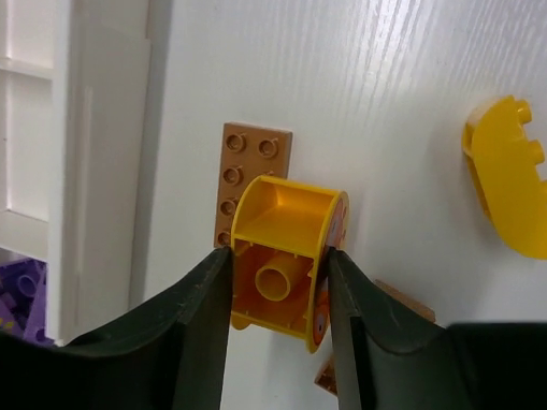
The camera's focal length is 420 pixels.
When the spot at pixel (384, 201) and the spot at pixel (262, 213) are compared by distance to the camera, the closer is the spot at pixel (262, 213).
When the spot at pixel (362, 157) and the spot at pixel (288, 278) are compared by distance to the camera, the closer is the spot at pixel (288, 278).
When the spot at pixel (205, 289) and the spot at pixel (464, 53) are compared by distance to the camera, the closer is the spot at pixel (205, 289).
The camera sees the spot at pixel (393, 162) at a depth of 18.8 centimeters.
